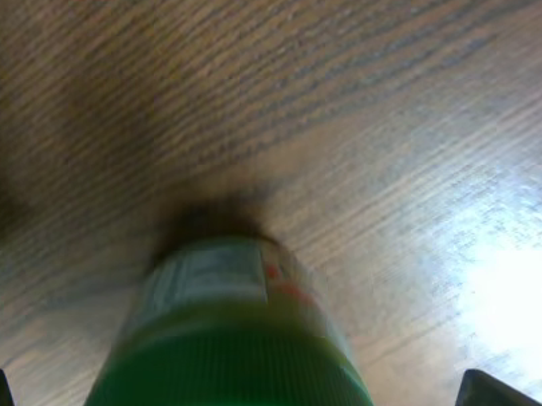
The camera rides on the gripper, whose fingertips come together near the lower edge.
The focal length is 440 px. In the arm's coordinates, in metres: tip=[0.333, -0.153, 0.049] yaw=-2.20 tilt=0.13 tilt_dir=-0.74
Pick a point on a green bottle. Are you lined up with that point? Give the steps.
Green bottle: pixel (229, 395)
Going straight down, the gripper lands at: (233, 284)
Offset right in the picture ≈ -0.002 m
Offset up in the picture ≈ 0.017 m, after correcting for the viewing angle (in raw pixels, the point is below the landing spot)
Picture right, in the arm's axes = (cos(yaw), sin(yaw)) = (cos(-2.20), sin(-2.20)) = (-0.589, -0.808)
Picture up, in the arm's axes = (-sin(yaw), cos(yaw)) = (0.808, -0.589)
Move = offset right * picture right + offset up * picture up = -0.002 * (-0.589, -0.808) + 0.017 * (0.808, -0.589) = (0.015, -0.008) m
New position = tip + move = (0.333, -0.153) + (0.015, -0.008) = (0.348, -0.161) m
Distance to move = sqrt(0.015^2 + (-0.008)^2) = 0.017 m
Lined up (within 0.02 m)? 0.017 < 0.02, so yes
